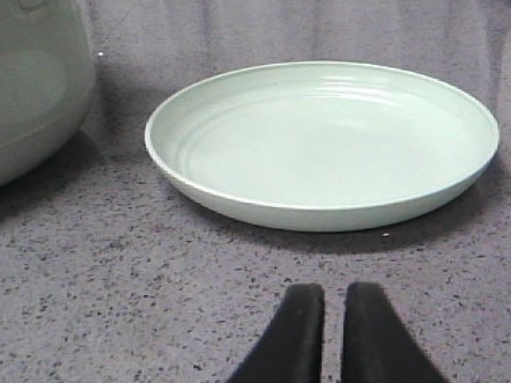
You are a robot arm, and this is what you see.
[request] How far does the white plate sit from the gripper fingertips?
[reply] Around 288 millimetres.
